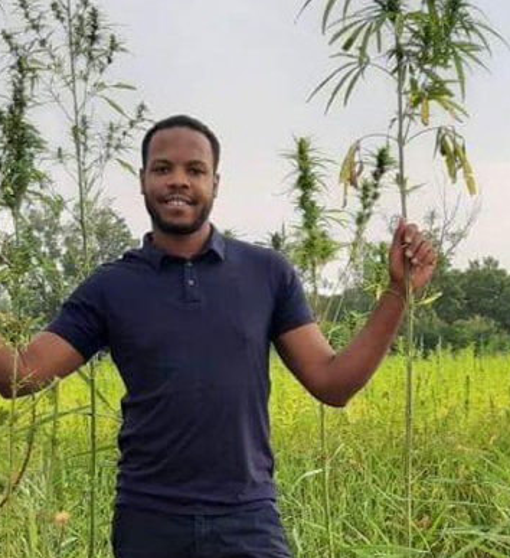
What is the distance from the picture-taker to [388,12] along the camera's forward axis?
102 inches

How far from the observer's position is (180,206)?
2.64 m

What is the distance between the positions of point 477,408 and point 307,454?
176 centimetres

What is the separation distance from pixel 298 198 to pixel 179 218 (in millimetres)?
1223

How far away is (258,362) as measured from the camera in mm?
2621

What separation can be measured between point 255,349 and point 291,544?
5.83ft

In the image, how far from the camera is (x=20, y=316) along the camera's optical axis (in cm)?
261

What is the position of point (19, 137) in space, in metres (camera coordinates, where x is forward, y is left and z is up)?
(2.55, 0.56, 0.33)

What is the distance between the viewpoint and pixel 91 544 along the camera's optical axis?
8.88ft

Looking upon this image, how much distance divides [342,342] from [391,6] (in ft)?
5.71

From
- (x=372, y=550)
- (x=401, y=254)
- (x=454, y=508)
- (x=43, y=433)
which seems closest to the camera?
(x=401, y=254)

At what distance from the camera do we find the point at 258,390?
8.62ft

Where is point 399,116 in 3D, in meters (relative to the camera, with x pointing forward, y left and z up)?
(2.57, -0.34, 0.38)

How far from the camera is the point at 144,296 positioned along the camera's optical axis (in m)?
2.63

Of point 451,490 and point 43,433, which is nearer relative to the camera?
point 43,433

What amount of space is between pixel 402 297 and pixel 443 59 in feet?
1.85

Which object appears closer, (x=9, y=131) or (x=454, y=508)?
(x=9, y=131)

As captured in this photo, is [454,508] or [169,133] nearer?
[169,133]

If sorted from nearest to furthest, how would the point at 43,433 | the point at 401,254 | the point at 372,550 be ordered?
1. the point at 401,254
2. the point at 43,433
3. the point at 372,550

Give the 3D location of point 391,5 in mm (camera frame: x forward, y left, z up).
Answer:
(2600, -323, 650)

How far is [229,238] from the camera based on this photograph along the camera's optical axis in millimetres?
2813

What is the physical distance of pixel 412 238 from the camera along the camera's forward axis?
247 cm

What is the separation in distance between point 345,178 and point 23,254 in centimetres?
78
